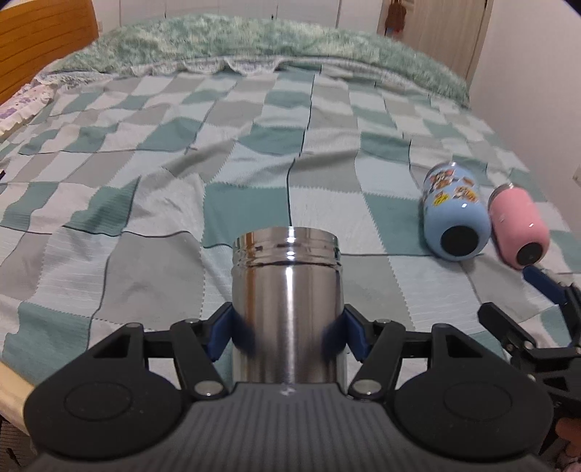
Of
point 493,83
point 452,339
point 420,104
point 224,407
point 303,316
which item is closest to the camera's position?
point 224,407

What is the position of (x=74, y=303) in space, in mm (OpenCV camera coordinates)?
(-201, 58, 190)

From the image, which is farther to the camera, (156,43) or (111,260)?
(156,43)

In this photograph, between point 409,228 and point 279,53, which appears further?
point 279,53

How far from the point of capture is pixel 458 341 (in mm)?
79

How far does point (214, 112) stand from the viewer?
0.468 m

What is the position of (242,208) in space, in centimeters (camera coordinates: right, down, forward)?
(-5.2, -3.8, 30.0)

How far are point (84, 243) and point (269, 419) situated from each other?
0.916 feet

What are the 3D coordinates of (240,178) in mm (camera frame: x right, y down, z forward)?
(-62, -80, 334)

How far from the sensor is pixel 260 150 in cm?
38.2

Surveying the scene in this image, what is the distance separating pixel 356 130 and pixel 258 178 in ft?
0.759

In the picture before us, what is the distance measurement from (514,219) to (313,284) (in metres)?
0.331

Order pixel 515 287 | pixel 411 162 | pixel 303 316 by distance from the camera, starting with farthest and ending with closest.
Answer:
pixel 411 162, pixel 515 287, pixel 303 316

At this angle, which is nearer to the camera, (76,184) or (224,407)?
(224,407)

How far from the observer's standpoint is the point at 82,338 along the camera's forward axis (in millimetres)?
172

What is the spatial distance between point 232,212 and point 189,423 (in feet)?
0.858

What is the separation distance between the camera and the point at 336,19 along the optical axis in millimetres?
1436

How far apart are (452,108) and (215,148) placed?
0.807 meters

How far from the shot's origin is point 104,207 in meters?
0.247

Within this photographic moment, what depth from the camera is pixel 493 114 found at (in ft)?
4.940

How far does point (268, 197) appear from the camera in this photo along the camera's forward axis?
31.6 cm

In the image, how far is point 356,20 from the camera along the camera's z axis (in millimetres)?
1425

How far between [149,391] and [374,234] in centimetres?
27.9
